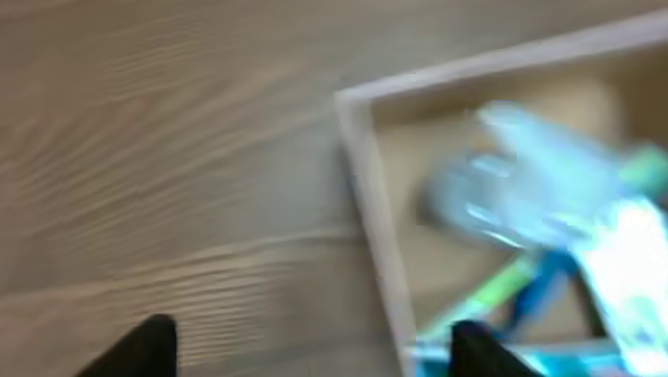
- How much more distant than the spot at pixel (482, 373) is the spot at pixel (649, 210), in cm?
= 23.5
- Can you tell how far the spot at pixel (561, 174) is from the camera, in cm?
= 18.4
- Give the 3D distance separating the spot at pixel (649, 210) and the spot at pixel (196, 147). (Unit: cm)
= 29.5
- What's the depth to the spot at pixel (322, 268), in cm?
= 34.8
